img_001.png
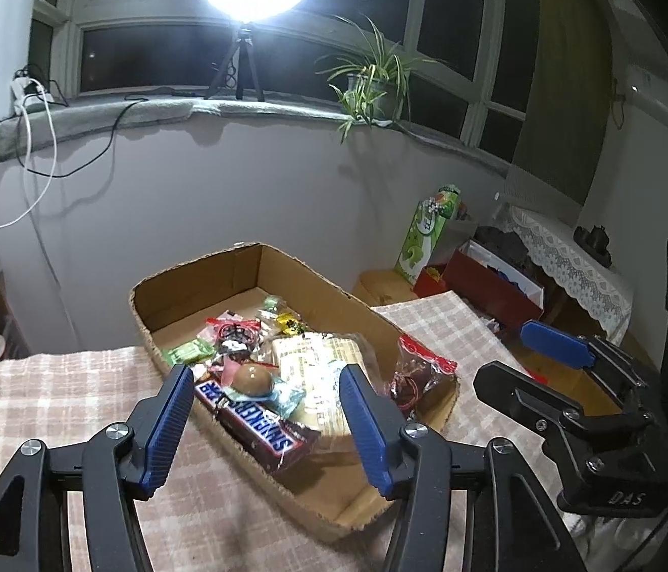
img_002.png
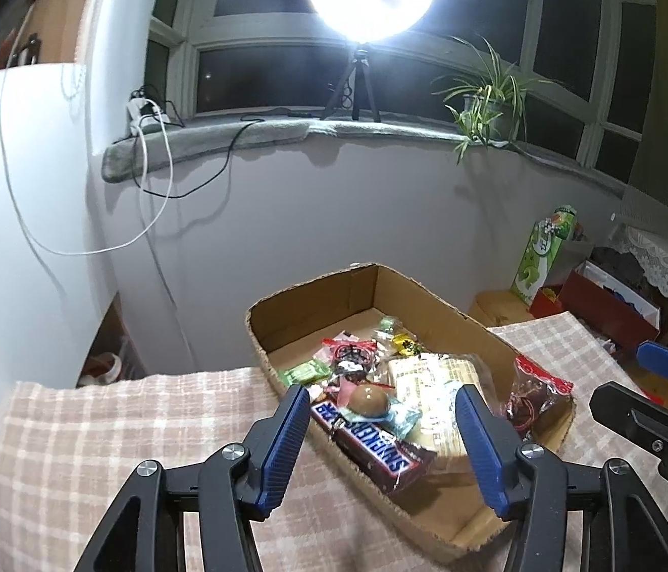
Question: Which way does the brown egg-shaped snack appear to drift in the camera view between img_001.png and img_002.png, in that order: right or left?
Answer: Right

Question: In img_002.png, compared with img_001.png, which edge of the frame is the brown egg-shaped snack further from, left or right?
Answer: Left

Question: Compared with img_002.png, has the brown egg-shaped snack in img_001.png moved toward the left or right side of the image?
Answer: Left

